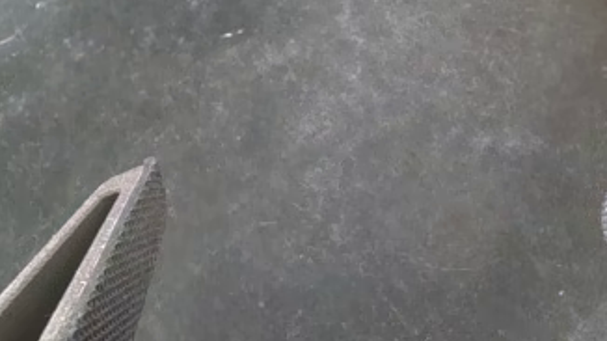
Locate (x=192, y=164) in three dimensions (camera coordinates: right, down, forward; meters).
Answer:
(-0.049, -0.002, 0.276)

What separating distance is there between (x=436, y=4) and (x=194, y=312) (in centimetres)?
17.6

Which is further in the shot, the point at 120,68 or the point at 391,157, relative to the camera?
the point at 120,68

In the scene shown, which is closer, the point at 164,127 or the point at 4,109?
the point at 164,127

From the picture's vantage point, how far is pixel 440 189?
9.72 inches

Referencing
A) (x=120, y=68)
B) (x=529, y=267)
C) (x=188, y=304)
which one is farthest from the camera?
(x=120, y=68)

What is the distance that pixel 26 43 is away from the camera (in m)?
0.324

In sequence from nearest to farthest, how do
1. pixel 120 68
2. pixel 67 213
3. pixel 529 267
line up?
pixel 529 267, pixel 67 213, pixel 120 68

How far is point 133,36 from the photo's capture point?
12.30 inches

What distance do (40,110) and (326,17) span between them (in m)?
0.147

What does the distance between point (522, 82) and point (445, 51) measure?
0.037 metres

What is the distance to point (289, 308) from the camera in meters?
0.241

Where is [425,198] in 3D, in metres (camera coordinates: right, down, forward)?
(0.050, 0.012, 0.247)

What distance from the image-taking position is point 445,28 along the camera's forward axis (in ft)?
0.911

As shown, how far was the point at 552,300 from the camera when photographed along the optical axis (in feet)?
0.722

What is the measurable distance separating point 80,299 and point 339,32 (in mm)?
216

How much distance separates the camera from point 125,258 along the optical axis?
11.3 centimetres

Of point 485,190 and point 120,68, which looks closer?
point 485,190

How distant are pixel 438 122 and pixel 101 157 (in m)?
0.155

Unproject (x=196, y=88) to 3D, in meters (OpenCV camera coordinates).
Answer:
(-0.050, -0.038, 0.292)

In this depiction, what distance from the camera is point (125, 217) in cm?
11.4

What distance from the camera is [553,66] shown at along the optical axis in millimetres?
259

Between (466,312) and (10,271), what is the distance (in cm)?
19.8
